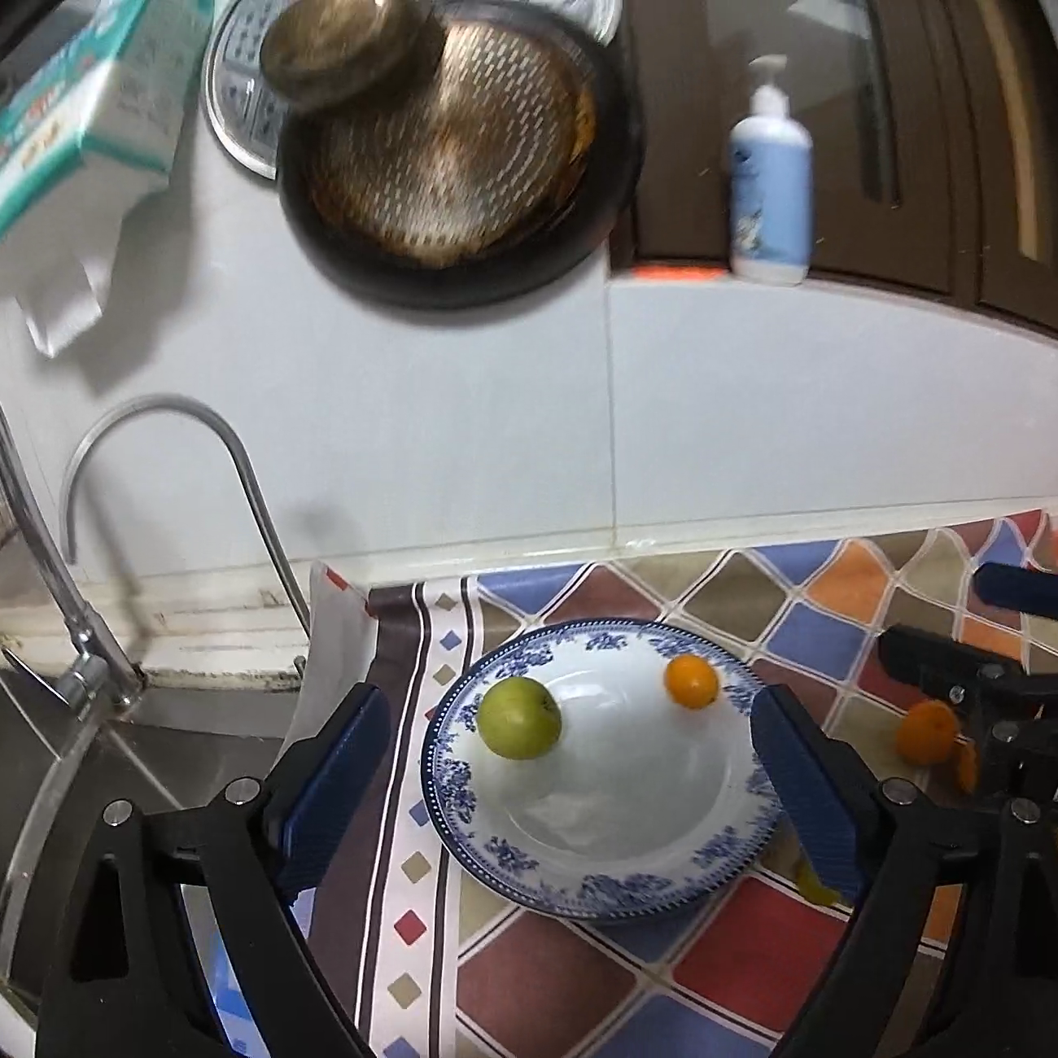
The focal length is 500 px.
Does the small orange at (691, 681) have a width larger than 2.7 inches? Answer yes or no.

No

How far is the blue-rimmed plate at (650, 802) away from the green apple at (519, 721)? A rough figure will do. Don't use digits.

Three inches

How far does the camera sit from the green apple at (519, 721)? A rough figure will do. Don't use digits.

Ten inches

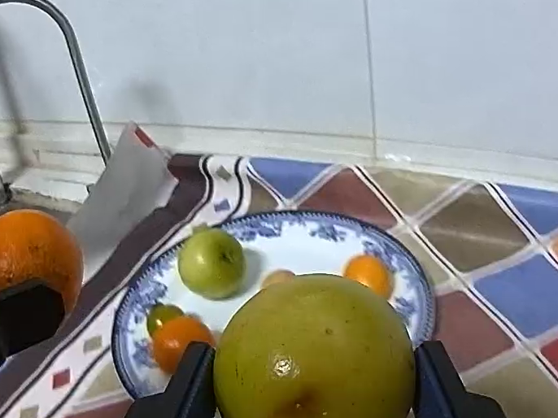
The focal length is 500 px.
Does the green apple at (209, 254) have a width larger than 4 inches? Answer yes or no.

No

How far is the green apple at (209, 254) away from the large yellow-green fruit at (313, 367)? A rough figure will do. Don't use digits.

Ten inches

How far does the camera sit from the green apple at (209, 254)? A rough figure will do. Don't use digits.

Thirteen inches

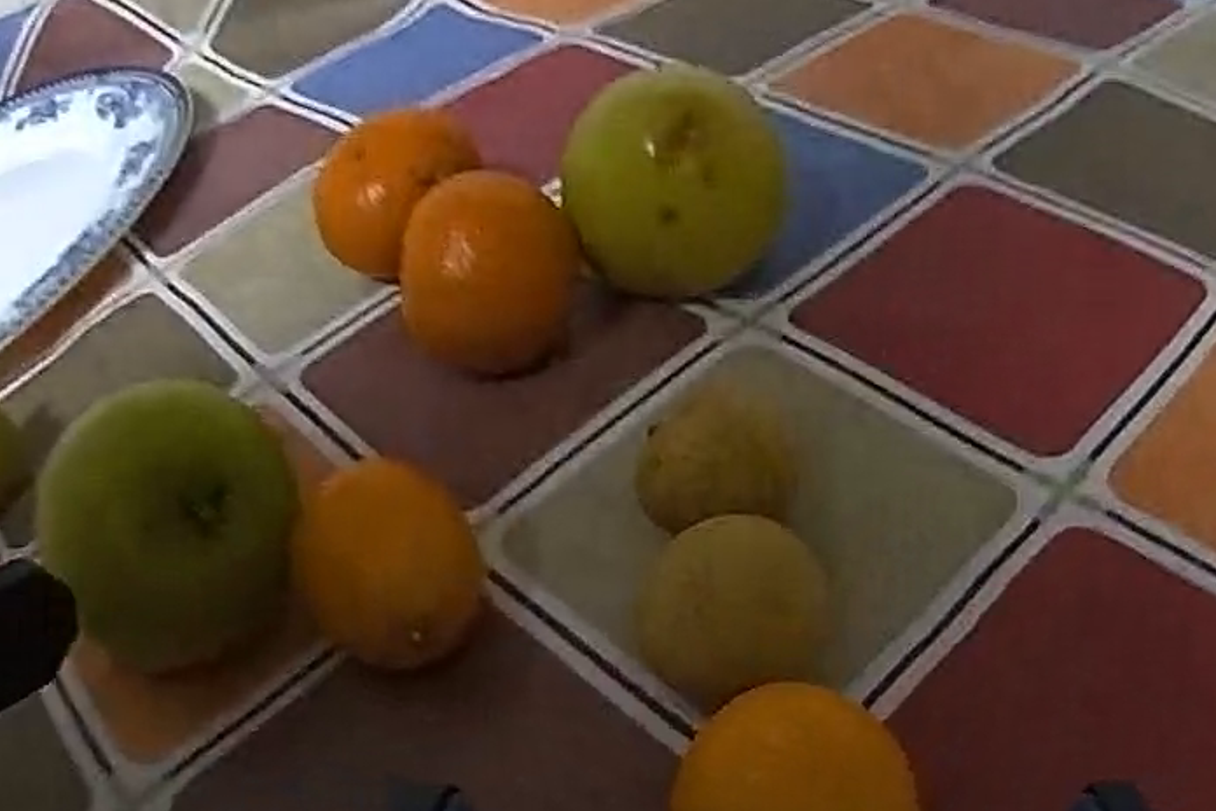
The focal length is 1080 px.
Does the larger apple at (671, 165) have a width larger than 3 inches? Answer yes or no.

No

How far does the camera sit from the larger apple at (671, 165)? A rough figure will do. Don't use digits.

Eight inches

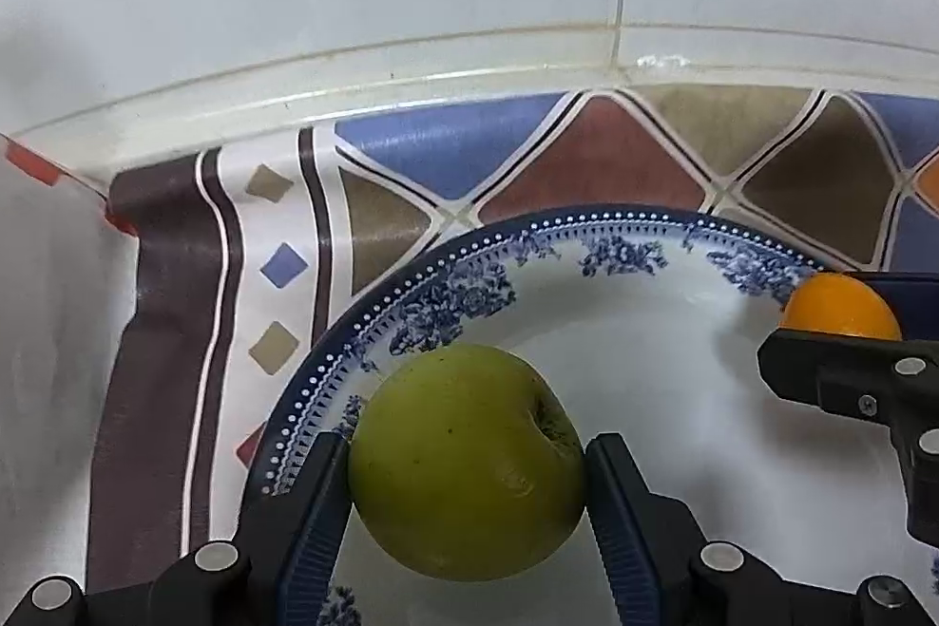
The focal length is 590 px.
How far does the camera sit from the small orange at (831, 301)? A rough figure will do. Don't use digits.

Five inches

